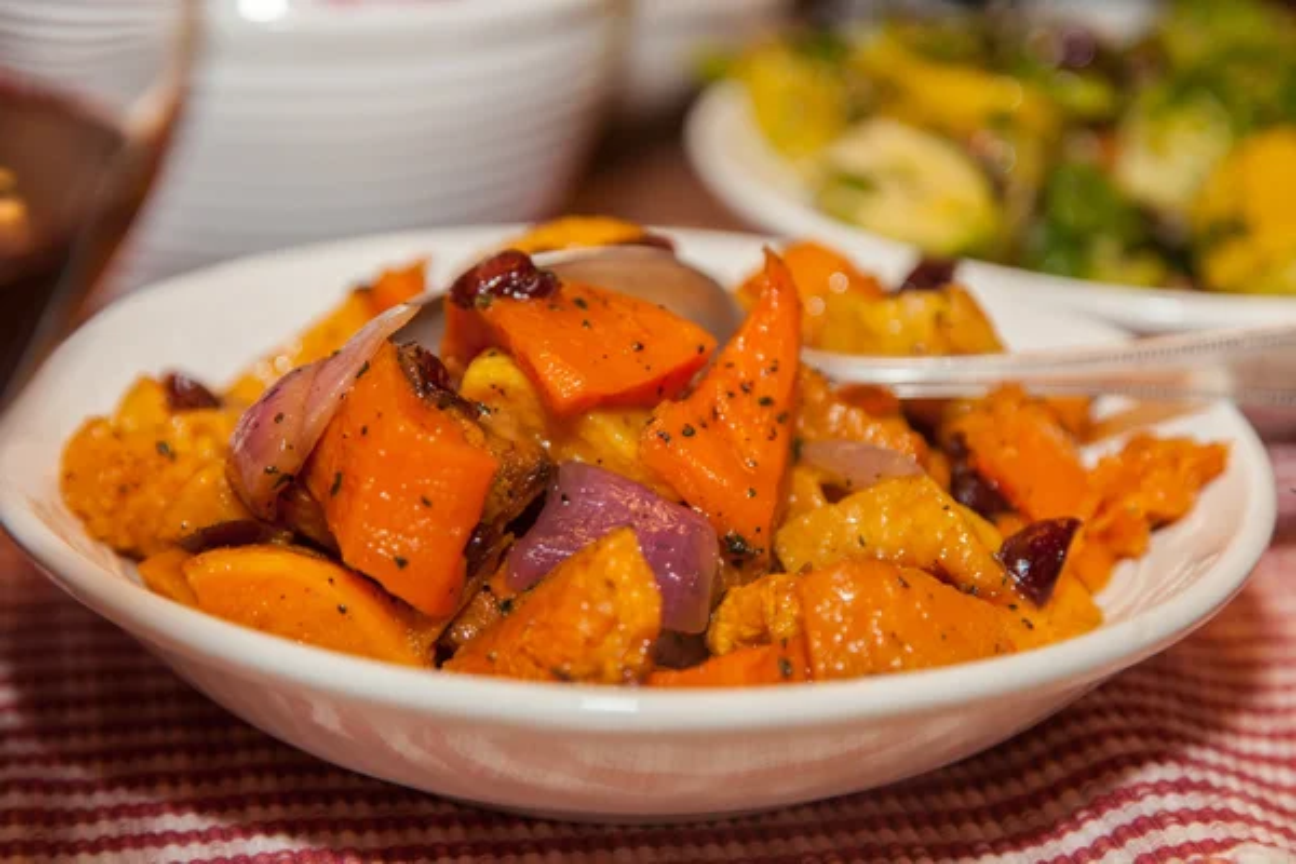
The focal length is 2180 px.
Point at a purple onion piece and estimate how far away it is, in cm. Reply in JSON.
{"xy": [653, 530], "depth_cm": 30.9}
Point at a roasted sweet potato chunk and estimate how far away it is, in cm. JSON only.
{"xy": [402, 484], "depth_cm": 30.0}
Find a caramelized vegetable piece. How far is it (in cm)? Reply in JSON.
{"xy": [737, 424], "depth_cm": 32.8}
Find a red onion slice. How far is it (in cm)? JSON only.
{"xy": [299, 415], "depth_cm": 31.5}
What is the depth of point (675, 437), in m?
0.32
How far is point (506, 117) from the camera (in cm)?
48.4
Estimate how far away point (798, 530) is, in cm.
32.8
